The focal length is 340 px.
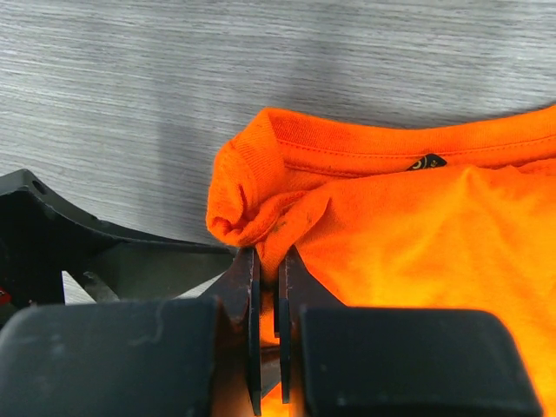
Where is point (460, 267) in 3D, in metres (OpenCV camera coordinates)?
(0.079, 0.026, 0.147)

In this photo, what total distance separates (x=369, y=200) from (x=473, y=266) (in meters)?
0.053

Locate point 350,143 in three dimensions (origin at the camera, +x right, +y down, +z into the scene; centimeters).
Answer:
(3.1, -2.8, 14.8)

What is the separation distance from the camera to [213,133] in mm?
195

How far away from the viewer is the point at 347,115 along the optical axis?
0.170 m

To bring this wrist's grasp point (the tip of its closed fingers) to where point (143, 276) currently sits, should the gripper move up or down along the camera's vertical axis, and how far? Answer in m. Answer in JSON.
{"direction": "down", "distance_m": 0.020}

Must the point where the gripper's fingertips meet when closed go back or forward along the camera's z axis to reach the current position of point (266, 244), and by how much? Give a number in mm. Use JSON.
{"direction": "back", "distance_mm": 28}

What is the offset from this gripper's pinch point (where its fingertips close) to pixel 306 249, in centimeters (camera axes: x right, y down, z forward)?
(1.5, 0.0, 0.1)

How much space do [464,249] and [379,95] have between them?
81 mm

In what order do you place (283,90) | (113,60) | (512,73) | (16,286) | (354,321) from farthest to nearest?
(113,60)
(283,90)
(512,73)
(16,286)
(354,321)

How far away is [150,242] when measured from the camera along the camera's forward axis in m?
0.178

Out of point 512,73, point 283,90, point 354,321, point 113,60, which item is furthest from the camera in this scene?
point 113,60

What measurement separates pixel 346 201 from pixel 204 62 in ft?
0.354

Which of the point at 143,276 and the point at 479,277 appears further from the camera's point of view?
the point at 143,276

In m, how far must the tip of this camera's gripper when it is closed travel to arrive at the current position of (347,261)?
0.034

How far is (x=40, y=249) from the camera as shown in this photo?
0.151 meters

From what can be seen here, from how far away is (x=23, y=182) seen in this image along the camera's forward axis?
13.9 centimetres

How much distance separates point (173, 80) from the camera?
0.190 meters

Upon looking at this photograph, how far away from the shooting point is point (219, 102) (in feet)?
0.614

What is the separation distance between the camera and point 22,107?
22.9cm

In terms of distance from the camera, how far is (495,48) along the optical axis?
14.2 centimetres

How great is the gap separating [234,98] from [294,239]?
9.5 cm

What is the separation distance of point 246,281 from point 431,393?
2.77 inches

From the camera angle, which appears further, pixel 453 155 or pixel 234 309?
pixel 453 155

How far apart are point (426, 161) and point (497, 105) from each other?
0.133 ft

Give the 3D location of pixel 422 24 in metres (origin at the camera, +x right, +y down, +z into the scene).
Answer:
(0.063, -0.080, 0.147)
